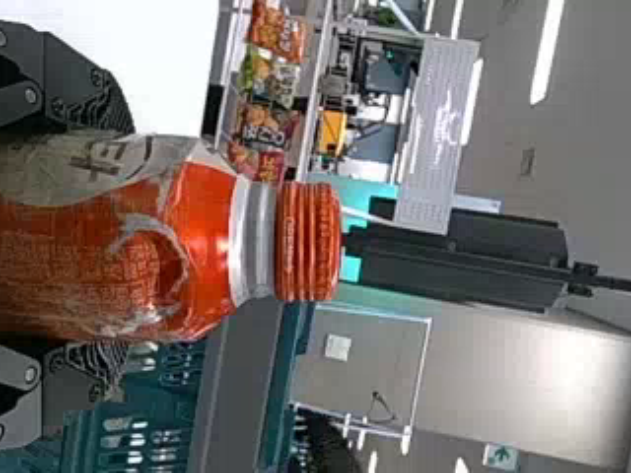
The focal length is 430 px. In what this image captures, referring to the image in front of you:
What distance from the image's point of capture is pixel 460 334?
7.484 ft

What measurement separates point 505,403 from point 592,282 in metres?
1.076

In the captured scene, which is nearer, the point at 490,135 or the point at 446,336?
the point at 446,336

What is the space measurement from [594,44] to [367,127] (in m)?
5.458

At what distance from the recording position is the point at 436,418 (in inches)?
90.95

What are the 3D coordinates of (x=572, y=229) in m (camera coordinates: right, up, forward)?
(1.844, 0.050, 3.153)

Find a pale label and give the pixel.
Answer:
(81, 168)

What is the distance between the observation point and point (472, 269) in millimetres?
1524

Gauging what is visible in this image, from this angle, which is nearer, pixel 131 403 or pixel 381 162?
pixel 131 403

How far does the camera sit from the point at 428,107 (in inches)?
60.58

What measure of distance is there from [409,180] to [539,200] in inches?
106.29

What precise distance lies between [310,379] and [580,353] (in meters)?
1.395

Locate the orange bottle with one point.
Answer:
(200, 245)

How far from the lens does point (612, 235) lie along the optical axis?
8.936 feet

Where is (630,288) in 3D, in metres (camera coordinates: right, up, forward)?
(1.050, -0.175, 1.476)

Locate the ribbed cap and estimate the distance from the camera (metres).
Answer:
(308,243), 0.135 metres

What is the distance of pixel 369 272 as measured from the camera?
5.298 feet

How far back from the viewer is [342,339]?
7.573 ft

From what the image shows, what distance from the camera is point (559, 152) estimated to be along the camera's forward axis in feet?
11.769

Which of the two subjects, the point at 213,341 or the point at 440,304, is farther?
the point at 440,304
